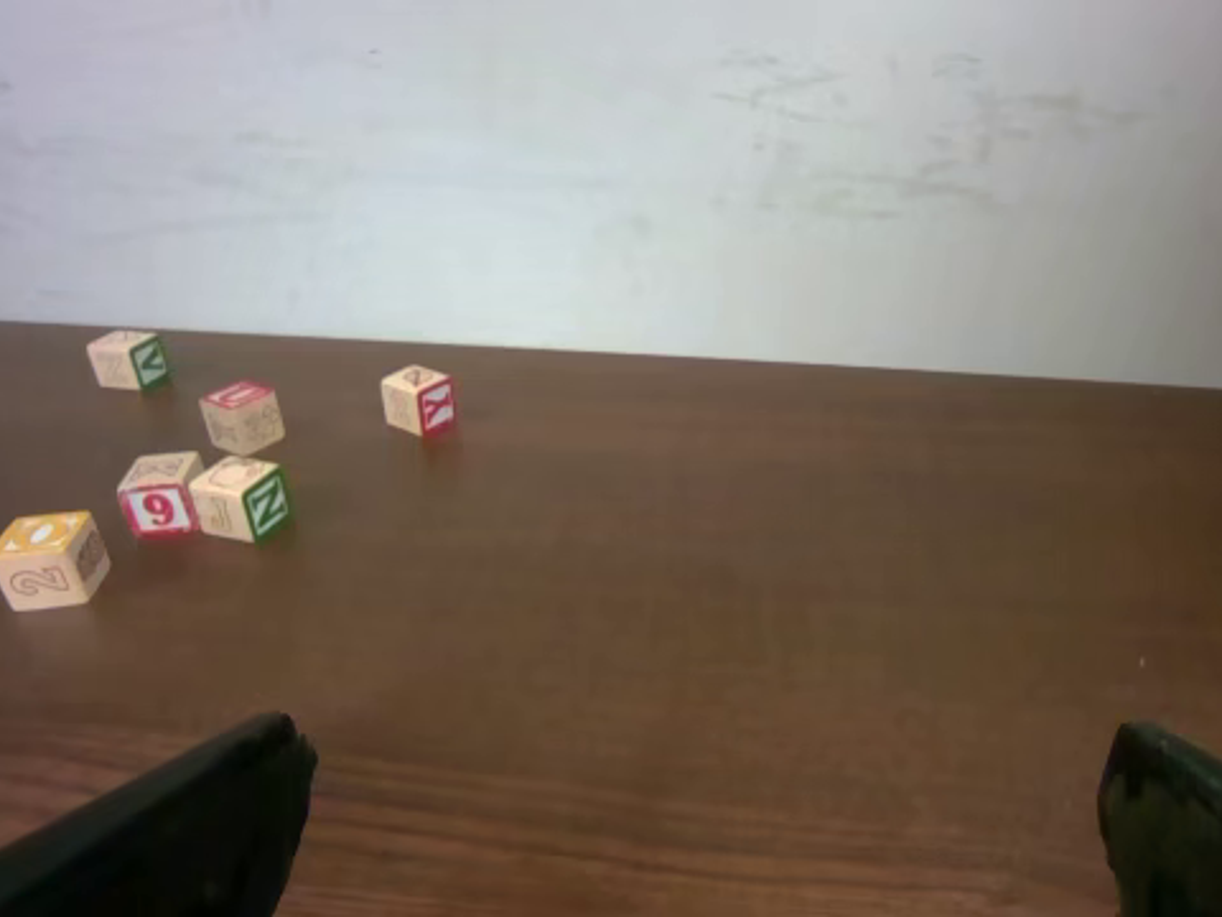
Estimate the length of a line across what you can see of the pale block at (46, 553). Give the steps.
Actual size ≈ 4.2 cm
Endpoints: (41, 515), (55, 608)
Size in the image = √((55 − 41)² + (608 − 515)²) = 94 px
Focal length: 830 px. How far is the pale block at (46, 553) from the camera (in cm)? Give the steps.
Depth = focal length × actual size / size in the image = 830 × 4.2 / 94 = 37.1 cm
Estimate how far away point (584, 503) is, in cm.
44.9
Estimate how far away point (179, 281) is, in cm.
62.9
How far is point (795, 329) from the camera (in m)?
0.61
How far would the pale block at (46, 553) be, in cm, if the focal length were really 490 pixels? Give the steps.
Depth = focal length × actual size / size in the image = 490 × 4.2 / 94 = 21.9 cm
